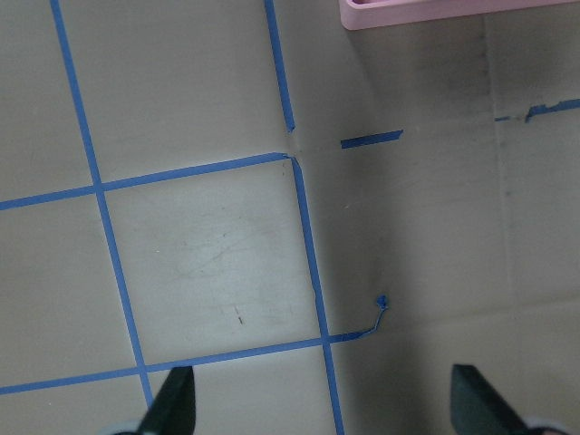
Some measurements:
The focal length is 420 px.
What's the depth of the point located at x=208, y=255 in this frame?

Approx. 519 millimetres.

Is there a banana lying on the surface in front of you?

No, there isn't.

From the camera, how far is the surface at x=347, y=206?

Approx. 508 millimetres.

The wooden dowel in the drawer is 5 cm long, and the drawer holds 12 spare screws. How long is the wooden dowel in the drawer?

5 cm

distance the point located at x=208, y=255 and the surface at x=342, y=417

Approx. 277 millimetres.

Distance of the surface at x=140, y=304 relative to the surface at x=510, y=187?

Approx. 477 millimetres.

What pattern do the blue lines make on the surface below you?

A grid of squares

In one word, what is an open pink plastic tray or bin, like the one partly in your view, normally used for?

Storage

